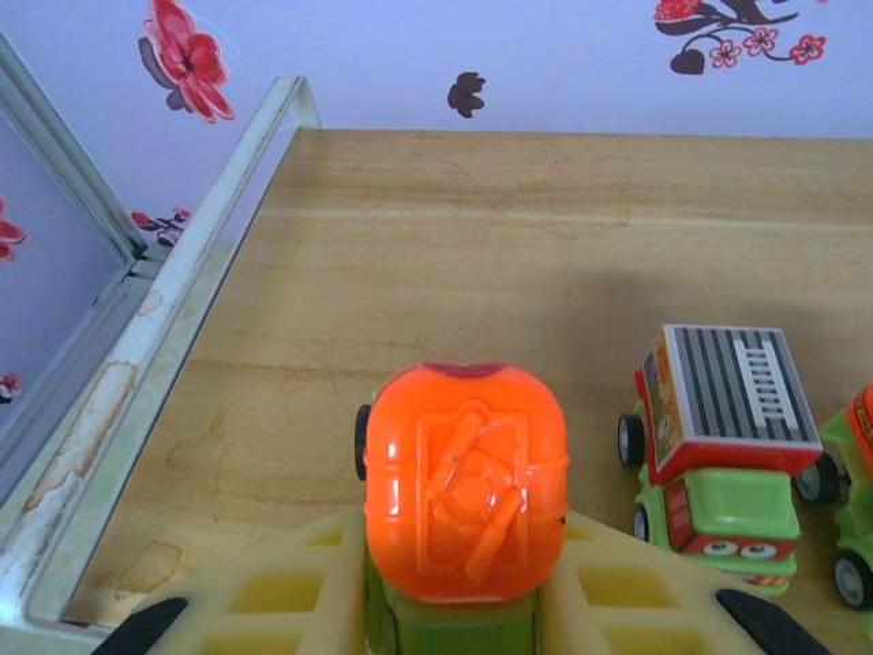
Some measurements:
Would a 0.014 m slot accommodate the orange-topped car seen at (461,453) widthwise? Nope
